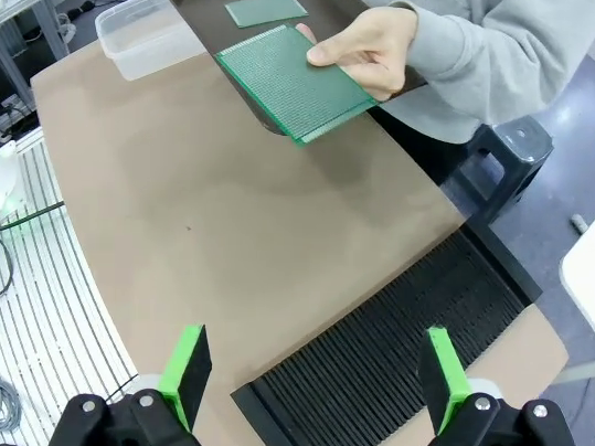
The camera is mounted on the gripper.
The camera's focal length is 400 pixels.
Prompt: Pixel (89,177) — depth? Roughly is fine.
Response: 0.68 meters

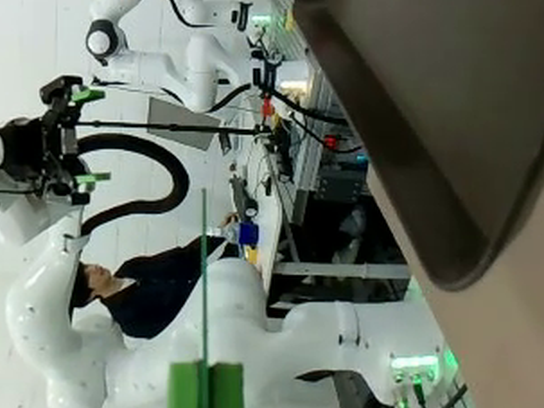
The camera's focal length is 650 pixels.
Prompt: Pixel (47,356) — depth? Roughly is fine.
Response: 1.03 meters

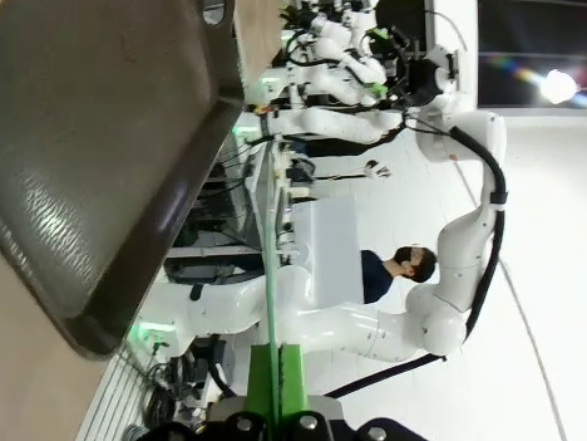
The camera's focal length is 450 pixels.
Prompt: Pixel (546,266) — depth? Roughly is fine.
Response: 3.53 meters

